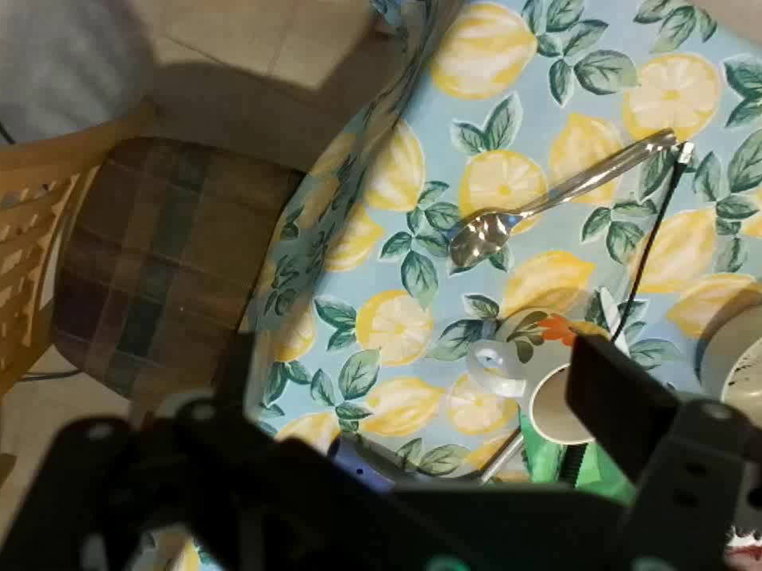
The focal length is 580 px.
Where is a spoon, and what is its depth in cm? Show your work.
Position in the image: (480, 239)
Edge pixels: (450, 253), (639, 140)
Size in pixels = √((639 - 450)² + (253 - 140)²) = 220 px
Real size ≈ 18.0 cm
Depth = focal length × real size / size in pixels = 580 × 18.0 / 220 = 47.5 cm
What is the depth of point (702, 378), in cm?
55.4
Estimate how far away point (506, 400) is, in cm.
58.8
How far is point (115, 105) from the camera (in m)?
1.139
